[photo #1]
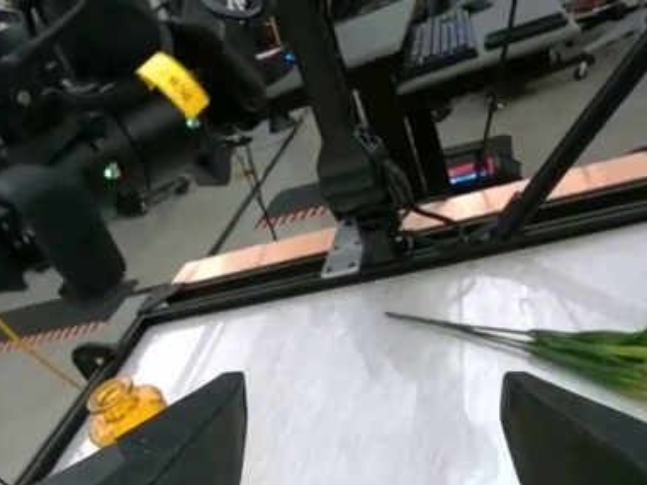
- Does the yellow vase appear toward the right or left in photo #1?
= left
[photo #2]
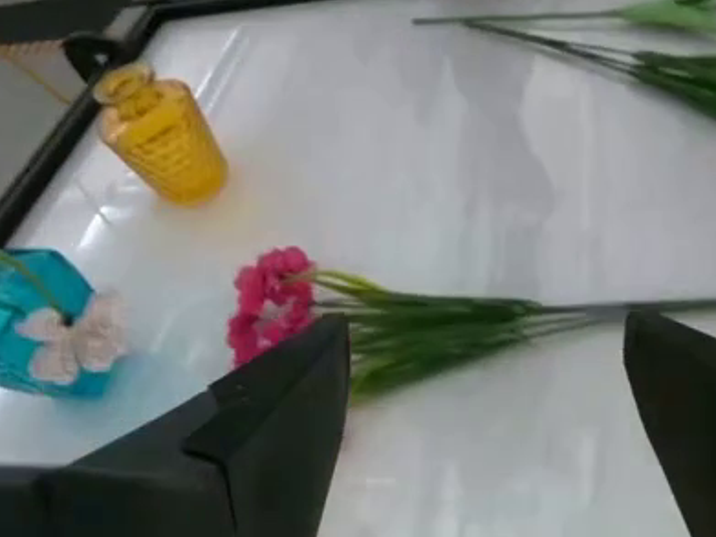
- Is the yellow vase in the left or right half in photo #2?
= left
